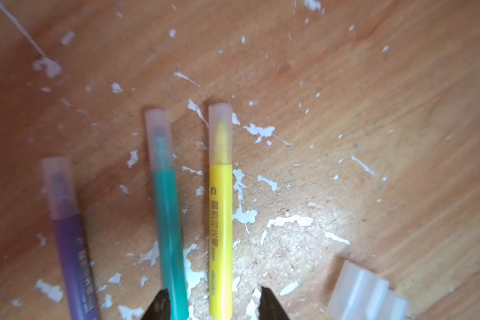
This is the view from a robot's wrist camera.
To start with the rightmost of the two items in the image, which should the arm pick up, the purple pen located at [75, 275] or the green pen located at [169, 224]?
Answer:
the green pen
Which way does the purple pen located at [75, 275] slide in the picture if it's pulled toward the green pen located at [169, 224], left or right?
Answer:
right
